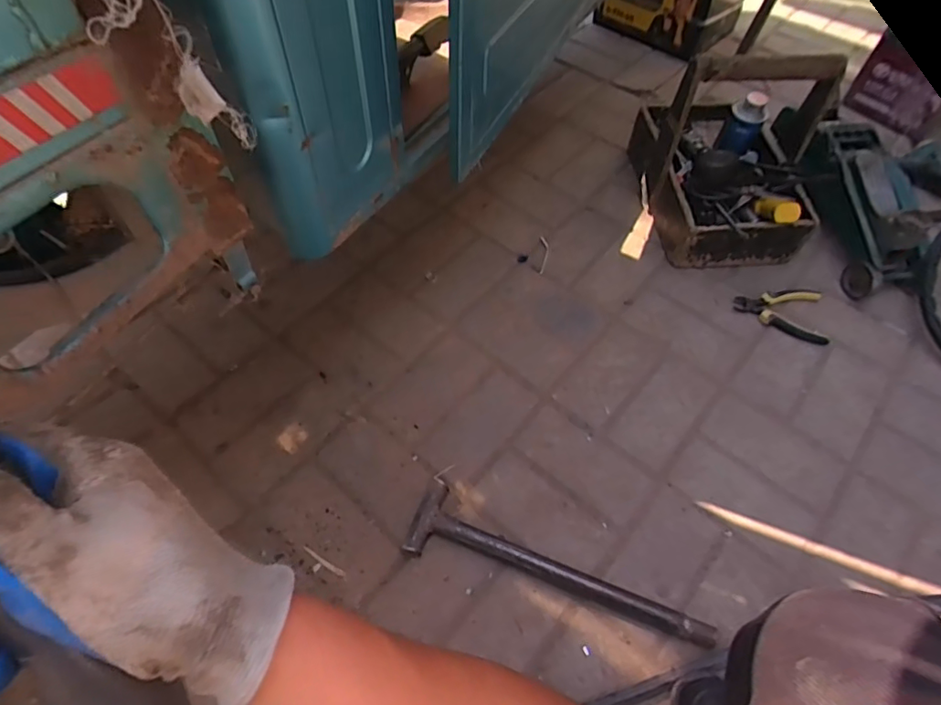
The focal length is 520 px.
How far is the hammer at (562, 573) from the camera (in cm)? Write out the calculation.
Edges: (420, 502), (712, 648)
Actual size across the line of sight ≈ 41.1 cm
Size in pixels = √((712 − 420)² + (648 − 502)²) = 326 px
Distance from the camera = focal length × actual size ÷ size in pixels = 520 × 41.1 ÷ 326 = 65.6 cm
